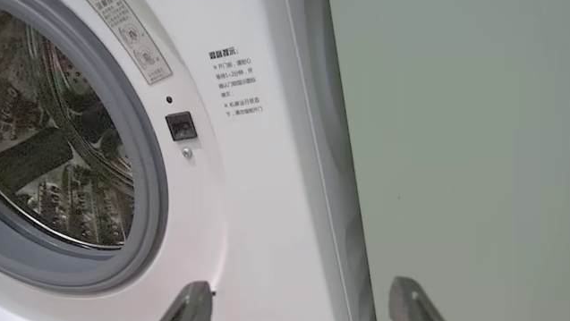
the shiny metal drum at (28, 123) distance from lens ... 27.8 in
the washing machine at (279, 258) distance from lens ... 15.0 in
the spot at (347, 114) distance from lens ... 12.5 in
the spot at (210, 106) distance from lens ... 13.2 in
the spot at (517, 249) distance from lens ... 13.0 in
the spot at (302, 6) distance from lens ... 12.0 in
